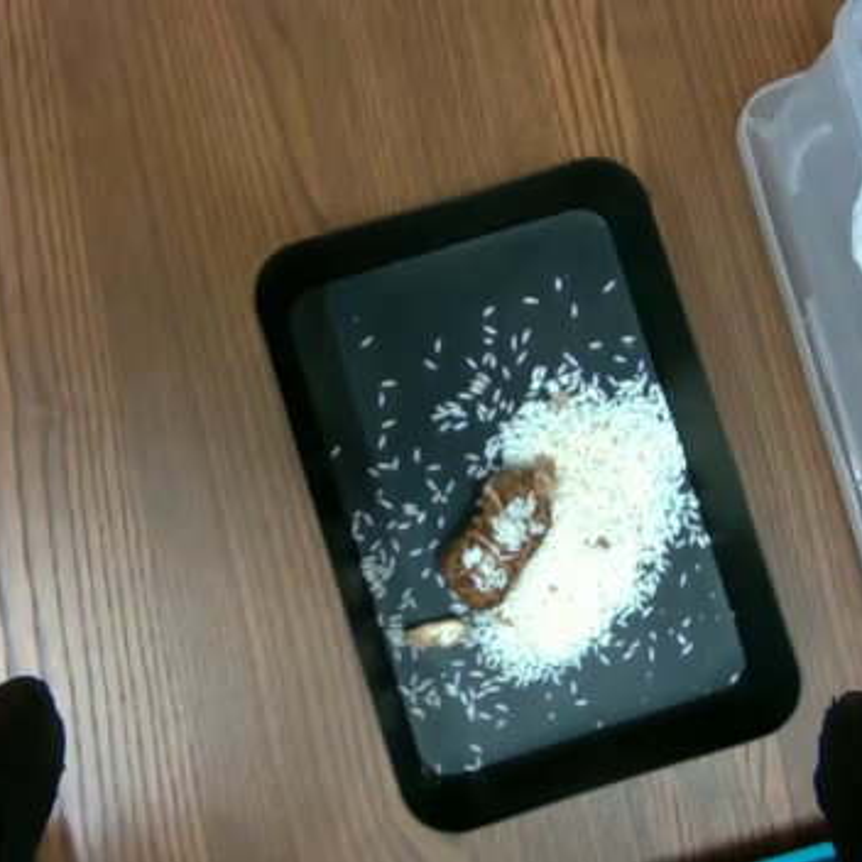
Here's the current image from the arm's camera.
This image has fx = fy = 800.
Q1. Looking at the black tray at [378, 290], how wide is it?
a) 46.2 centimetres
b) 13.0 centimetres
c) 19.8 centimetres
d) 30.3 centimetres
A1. c

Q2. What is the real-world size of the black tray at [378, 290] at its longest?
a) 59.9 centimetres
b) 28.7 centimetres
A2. b

